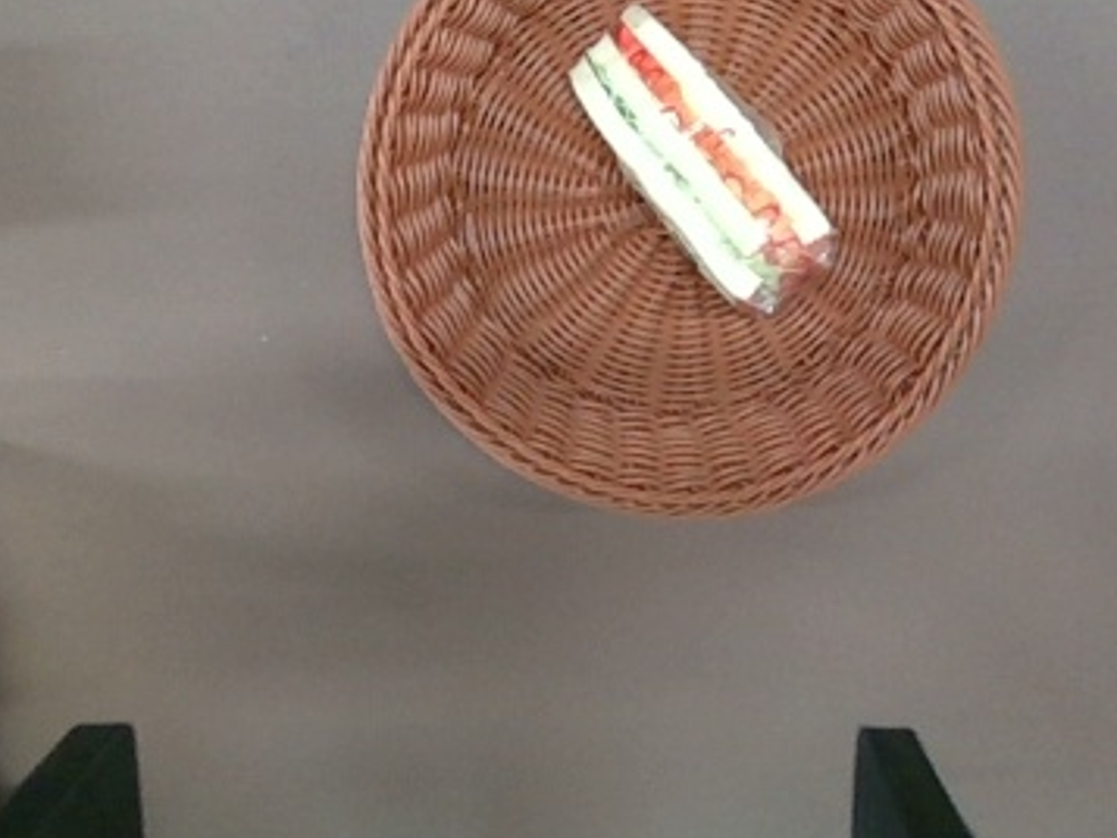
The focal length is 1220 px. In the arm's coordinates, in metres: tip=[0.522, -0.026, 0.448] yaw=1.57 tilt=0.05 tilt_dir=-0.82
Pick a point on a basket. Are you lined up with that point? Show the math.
Basket: at (542, 307)
Where the gripper would land: (597, 288)
Gap right in the picture ≈ -0.027 m
Gap up in the picture ≈ -0.010 m
Picture right, in the arm's axes = (cos(yaw), sin(yaw)) = (cos(1.57), sin(1.57)) = (0.001, 1.000)
Picture up, in the arm's axes = (-sin(yaw), cos(yaw)) = (-1.000, 0.001)
Move = gap right * picture right + gap up * picture up = -0.027 * (0.001, 1.000) + (-0.010) * (-1.000, 0.001) = (0.010, -0.027) m
Target = tip + move = (0.522, -0.026) + (0.010, -0.027) = (0.532, -0.053) m
Length of the move = sqrt(0.010^2 + (-0.027)^2) = 0.029 m
Lined up (within 0.02 m)? 0.029 >= 0.02, so no
